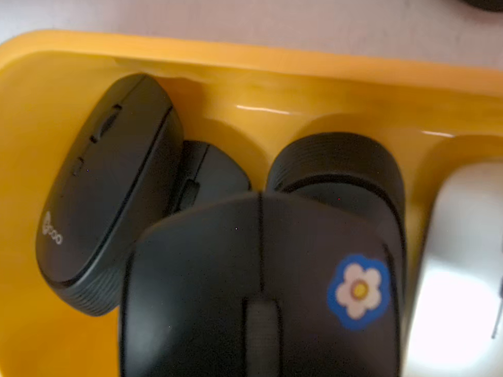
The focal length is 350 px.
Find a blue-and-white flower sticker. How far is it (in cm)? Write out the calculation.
Position in the image: (362, 282)
Opposite edges: (329, 285), (389, 301)
Apparent size = √((389 − 329)² + (301 − 285)²) = 62 px
Actual size ≈ 1.4 cm
Distance from the camera = focal length × actual size ÷ apparent size = 350 × 1.4 ÷ 62 = 7.9 cm
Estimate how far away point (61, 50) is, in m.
0.108
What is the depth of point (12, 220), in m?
0.153
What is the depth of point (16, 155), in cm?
14.6
